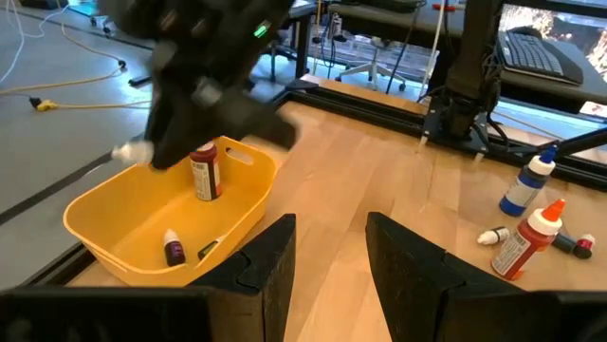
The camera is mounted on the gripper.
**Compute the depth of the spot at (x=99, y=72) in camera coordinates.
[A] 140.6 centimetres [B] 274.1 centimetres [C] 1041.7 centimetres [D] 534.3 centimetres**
[B]

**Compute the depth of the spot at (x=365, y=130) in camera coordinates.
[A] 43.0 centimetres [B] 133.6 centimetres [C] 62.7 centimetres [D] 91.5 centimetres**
[C]

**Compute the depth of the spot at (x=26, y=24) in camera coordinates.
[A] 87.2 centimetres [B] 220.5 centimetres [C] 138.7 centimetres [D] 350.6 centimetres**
[D]

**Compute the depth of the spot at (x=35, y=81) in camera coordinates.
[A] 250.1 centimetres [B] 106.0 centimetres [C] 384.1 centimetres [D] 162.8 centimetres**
[A]

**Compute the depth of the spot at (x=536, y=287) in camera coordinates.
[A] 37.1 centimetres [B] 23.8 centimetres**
[A]

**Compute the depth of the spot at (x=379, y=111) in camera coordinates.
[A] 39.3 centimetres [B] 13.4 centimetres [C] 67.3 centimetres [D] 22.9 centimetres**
[C]

